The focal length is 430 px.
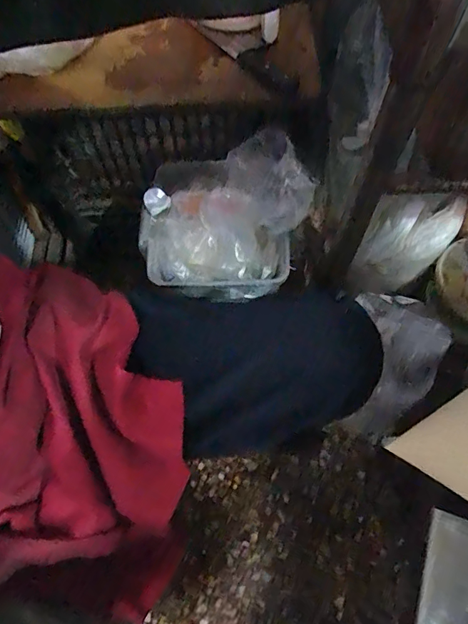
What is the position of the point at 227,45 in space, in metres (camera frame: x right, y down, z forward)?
(-0.010, -0.398, 0.642)

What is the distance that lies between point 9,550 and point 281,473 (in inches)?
21.97

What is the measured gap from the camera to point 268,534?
0.799 metres

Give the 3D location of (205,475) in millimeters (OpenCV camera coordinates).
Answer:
(-55, 319, 836)

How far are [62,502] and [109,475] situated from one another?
0.159ft

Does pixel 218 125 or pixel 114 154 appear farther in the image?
pixel 114 154

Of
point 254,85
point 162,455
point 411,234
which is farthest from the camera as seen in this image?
point 411,234

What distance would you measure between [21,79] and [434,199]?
723 mm

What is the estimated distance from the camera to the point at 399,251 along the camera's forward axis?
0.830 meters

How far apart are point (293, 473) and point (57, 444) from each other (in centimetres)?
53.8

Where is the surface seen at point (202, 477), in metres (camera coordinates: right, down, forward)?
(-0.061, 0.322, 0.835)

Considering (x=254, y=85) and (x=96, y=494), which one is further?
(x=254, y=85)

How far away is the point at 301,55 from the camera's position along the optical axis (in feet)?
2.246

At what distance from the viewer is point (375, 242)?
84.3 cm

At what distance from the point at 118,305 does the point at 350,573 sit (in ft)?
2.151

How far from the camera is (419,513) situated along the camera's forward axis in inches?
30.27

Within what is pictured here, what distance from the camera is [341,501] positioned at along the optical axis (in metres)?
0.806

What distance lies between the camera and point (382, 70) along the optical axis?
0.631 m

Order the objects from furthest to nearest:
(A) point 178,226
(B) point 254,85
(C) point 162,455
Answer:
(A) point 178,226 > (B) point 254,85 > (C) point 162,455

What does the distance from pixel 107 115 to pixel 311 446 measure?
69.8 centimetres

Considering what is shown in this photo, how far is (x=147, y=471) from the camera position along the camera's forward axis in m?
0.412

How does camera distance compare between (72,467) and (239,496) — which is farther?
(239,496)

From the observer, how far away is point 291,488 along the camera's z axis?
82.2 cm
